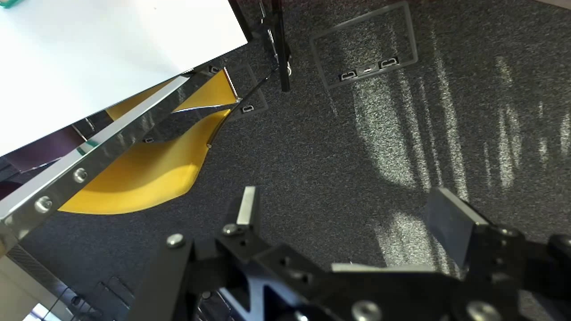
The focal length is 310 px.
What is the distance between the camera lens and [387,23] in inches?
40.73

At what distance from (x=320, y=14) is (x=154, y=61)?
2.511 feet

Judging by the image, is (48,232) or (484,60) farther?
(48,232)

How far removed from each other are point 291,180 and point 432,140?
2.144ft

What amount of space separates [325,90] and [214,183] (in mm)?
801

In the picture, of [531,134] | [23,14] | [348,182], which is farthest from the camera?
[348,182]

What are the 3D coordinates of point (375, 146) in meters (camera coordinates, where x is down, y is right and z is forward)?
(-0.058, 0.405, 1.304)

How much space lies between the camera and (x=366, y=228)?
1.584 meters

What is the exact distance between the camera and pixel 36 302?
9.578 feet

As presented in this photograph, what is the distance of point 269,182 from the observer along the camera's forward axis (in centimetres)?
155.5

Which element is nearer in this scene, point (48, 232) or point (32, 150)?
point (32, 150)

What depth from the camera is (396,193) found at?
4.644ft

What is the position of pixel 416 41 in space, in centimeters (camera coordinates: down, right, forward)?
(-40.7, 46.5, 104.4)

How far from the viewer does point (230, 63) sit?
124.5cm

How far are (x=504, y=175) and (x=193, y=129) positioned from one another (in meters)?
1.238

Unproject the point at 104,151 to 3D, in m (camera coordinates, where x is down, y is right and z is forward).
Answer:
(-0.009, -0.182, 0.315)

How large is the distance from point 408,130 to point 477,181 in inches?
14.93

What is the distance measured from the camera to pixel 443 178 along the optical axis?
131.7 cm

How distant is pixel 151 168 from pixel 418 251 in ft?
4.654

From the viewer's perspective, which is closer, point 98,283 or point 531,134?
point 531,134

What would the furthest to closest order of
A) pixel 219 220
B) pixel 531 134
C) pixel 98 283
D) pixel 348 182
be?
pixel 98 283 → pixel 219 220 → pixel 348 182 → pixel 531 134

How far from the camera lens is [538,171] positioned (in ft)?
3.952

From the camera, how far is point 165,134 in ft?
5.036
